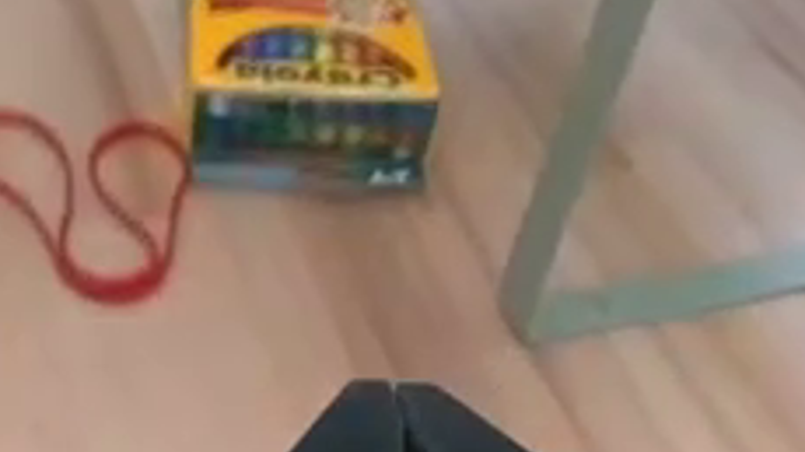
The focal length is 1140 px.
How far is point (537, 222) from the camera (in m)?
0.28
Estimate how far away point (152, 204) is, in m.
0.32
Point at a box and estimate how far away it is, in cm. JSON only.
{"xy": [306, 36], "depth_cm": 34.3}
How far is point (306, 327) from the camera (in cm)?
29.5
